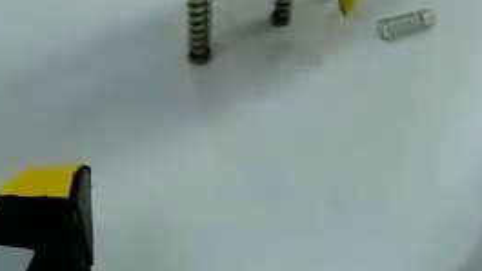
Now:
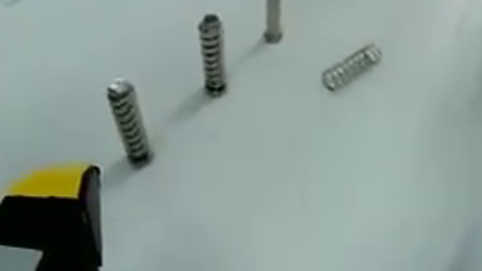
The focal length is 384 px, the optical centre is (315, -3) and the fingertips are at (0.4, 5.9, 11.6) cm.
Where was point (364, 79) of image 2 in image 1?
[417, 38]
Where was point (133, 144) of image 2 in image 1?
[197, 41]
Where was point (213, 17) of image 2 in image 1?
out of view
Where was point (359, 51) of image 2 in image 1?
[416, 12]
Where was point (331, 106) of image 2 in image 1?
[384, 54]
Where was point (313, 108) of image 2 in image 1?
[366, 50]
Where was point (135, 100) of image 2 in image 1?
[210, 0]
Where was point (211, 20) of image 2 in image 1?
out of view
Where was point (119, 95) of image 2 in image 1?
out of view
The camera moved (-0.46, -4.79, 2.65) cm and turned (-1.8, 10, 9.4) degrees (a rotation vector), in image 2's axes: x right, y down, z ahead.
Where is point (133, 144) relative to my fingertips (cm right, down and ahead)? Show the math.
In image 1: (197, 41)
Lens distortion: too large to triangulate
Depth ≈ 18.4 cm
Right of the camera ≈ -10.0 cm
Down from the camera ≈ 8.1 cm
Offset = (right, down, depth) - fingertips = (-10.0, 8.1, 18.4) - (0.4, 5.9, 11.6) = (-10.4, 2.2, 6.8) cm
Between the fingers? no
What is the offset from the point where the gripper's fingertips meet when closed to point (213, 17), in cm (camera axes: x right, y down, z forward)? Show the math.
In image 1: out of view, so can't triangulate
Depth ≈ 23.0 cm
Right of the camera = (x - centre x) * depth / focal length = (213 - 315) * 23.0 / 384 = -6.1 cm
Down from the camera = (y - centre y) * depth / focal length = (17 - (-3)) * 23.0 / 384 = 1.2 cm
Offset = (right, down, depth) - fingertips = (-6.1, 1.2, 23.0) - (0.4, 5.9, 11.6) = (-6.5, -4.7, 11.4) cm
Between the fingers? no
